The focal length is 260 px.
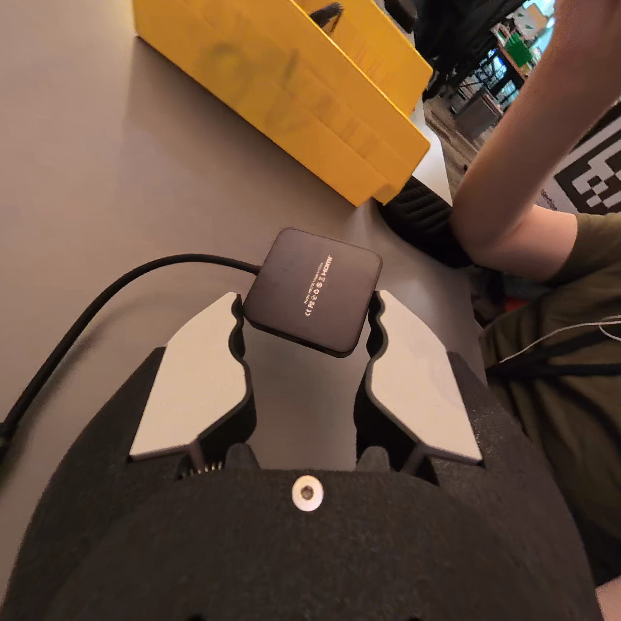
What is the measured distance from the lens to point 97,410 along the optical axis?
0.13 meters

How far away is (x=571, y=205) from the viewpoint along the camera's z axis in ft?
1.99

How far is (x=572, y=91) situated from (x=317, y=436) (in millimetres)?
304

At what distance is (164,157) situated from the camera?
0.673ft

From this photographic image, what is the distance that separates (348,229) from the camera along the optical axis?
29.6cm

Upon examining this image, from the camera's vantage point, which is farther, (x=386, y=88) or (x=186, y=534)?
(x=386, y=88)

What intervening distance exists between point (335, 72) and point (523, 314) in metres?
0.43

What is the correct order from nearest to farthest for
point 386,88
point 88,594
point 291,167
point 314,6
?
point 88,594
point 291,167
point 314,6
point 386,88

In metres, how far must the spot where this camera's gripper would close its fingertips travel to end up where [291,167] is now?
0.20

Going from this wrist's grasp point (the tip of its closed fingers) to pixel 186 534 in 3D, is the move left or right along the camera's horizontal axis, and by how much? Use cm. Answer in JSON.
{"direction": "left", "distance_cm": 2.0}

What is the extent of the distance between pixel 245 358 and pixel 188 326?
0.09 meters

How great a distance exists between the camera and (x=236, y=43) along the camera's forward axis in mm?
216

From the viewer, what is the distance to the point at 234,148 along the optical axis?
0.816ft

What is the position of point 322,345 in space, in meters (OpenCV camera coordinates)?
(0.006, 0.016, 0.122)

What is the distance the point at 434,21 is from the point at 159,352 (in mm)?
2185

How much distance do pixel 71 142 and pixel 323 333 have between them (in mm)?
210

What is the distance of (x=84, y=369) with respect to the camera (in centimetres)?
13.5

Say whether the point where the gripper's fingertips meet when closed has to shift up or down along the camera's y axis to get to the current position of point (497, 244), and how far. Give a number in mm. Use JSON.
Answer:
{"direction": "up", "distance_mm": 82}

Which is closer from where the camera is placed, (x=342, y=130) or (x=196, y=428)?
(x=196, y=428)

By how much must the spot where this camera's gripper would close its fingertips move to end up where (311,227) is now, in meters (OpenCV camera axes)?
(0.002, -0.076, 0.121)

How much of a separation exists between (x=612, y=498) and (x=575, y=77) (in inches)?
15.00

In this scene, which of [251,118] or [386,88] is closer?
[251,118]

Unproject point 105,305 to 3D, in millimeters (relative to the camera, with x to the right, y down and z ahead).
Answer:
(-118, -3, 149)

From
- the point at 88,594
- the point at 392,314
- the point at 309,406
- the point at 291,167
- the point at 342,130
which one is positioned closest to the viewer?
the point at 88,594

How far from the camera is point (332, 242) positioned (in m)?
0.14

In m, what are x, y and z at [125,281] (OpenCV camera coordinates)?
(-0.105, -0.016, 0.147)

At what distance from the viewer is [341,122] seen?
0.24 meters
